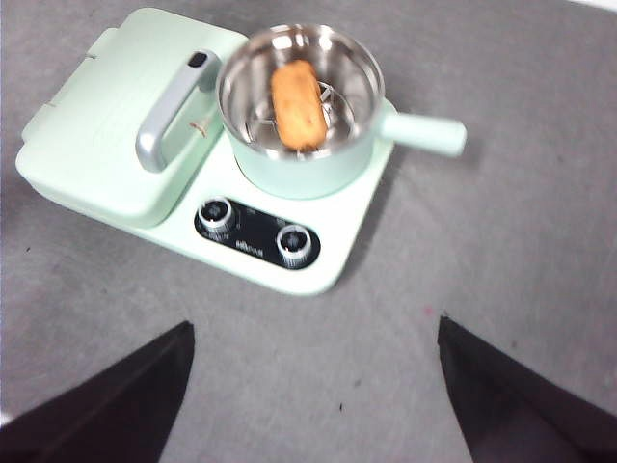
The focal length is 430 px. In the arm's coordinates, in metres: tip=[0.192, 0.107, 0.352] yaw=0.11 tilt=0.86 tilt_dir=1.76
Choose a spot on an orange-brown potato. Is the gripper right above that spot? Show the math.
Orange-brown potato: pixel (301, 122)
Going straight down, the gripper lands at: (342, 422)
Offset right in the image ≈ -0.030 m
Offset up in the image ≈ 0.245 m
Image right, in the arm's axes = (cos(yaw), sin(yaw)) = (cos(0.11), sin(0.11)) = (0.994, 0.110)
Image up, in the arm's axes = (-sin(yaw), cos(yaw)) = (-0.110, 0.994)
Move = offset right · image right + offset up · image up = -0.030 · (0.994, 0.110) + 0.245 · (-0.110, 0.994) = (-0.057, 0.240) m
New position = tip + move = (0.192, 0.107) + (-0.057, 0.240) = (0.135, 0.347) m
Length of the move = √((-0.057)² + 0.240²) = 0.247 m
Lined up (within 0.02 m)? 0.247 ≥ 0.02, so no
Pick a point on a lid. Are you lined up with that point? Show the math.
Lid: pixel (78, 156)
Going straight down, the gripper lands at: (342, 422)
Offset right in the image ≈ -0.259 m
Offset up in the image ≈ 0.238 m
Image right, in the arm's axes = (cos(yaw), sin(yaw)) = (cos(0.11), sin(0.11)) = (0.994, 0.110)
Image up, in the arm's axes = (-sin(yaw), cos(yaw)) = (-0.110, 0.994)
Move = offset right · image right + offset up · image up = -0.259 · (0.994, 0.110) + 0.238 · (-0.110, 0.994) = (-0.284, 0.208) m
New position = tip + move = (0.192, 0.107) + (-0.284, 0.208) = (-0.092, 0.315) m
Length of the move = √((-0.284)² + 0.208²) = 0.352 m
Lined up (within 0.02 m)? 0.352 ≥ 0.02, so no
